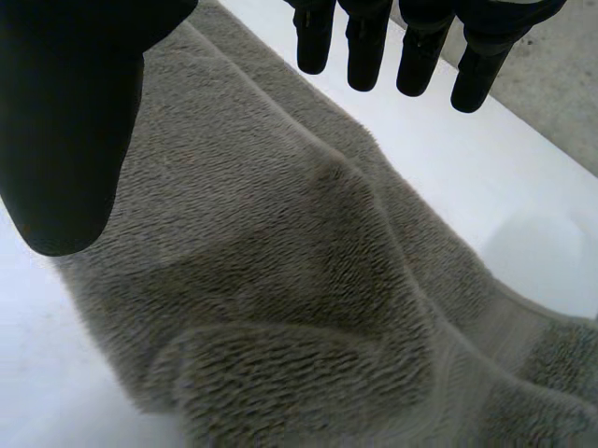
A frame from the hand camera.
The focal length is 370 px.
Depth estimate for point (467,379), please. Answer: Somewhere near 0.193 metres.
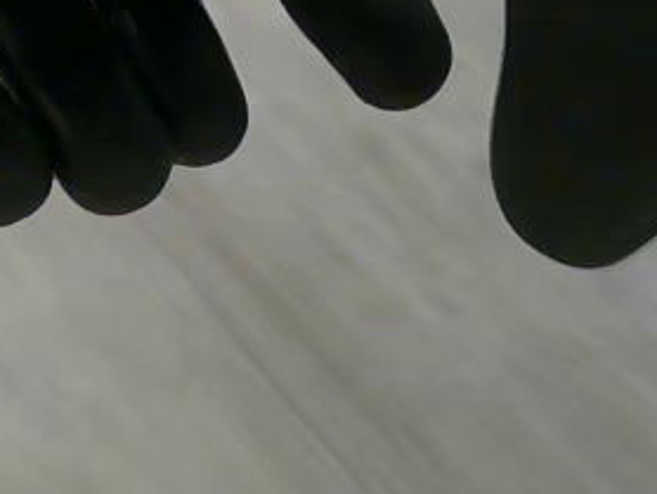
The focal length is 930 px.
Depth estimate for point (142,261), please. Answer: Somewhere near 0.579 metres.
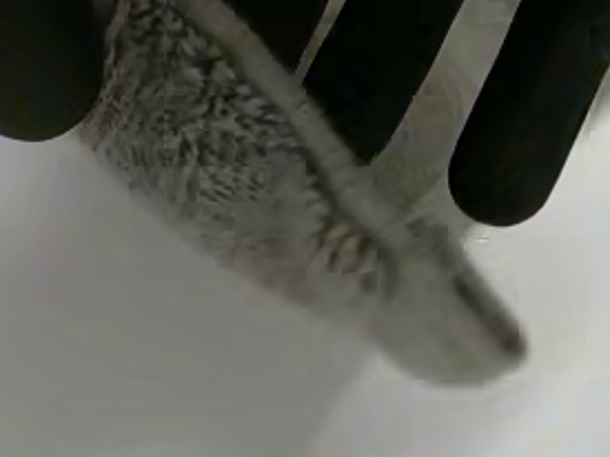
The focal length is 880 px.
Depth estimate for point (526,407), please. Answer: Somewhere near 0.241 metres.
